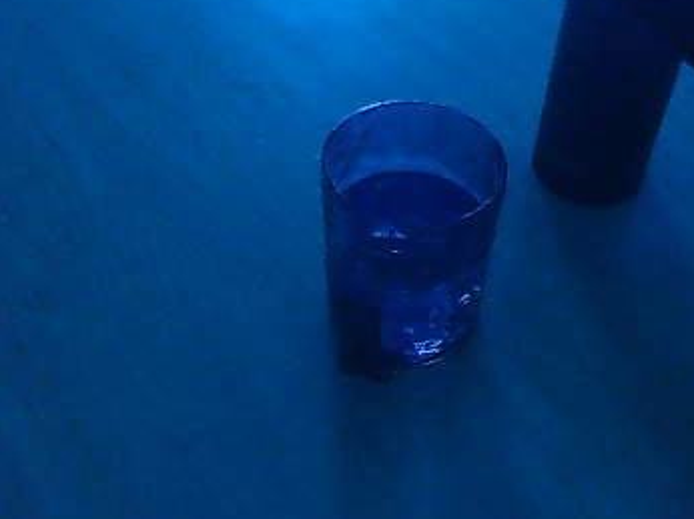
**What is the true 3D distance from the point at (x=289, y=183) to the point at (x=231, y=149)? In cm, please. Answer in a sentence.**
As the crow flies, the point at (x=289, y=183) to the point at (x=231, y=149) is 4.4cm.

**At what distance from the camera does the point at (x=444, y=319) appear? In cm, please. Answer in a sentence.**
The point at (x=444, y=319) lies at roughly 40.6cm from the camera.

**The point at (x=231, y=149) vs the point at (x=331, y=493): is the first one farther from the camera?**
Yep.

